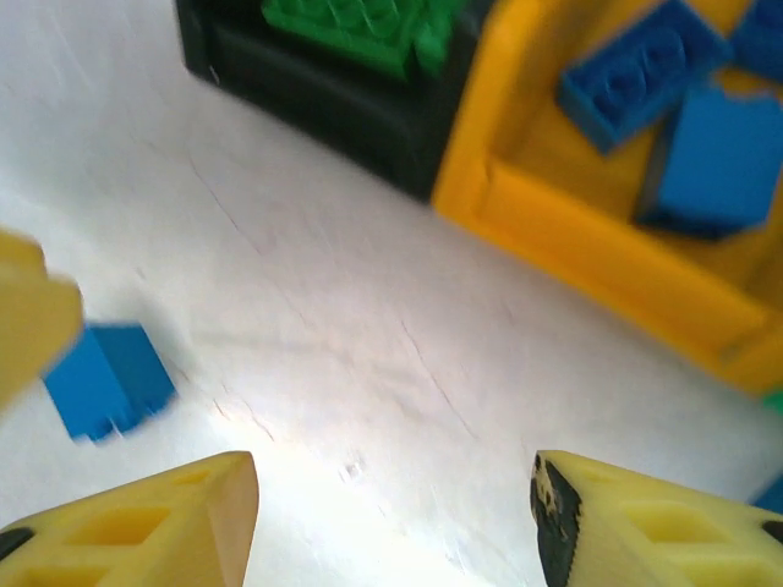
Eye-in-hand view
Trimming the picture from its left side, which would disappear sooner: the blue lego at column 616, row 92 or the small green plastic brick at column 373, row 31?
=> The small green plastic brick.
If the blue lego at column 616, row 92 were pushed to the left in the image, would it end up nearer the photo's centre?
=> Yes.
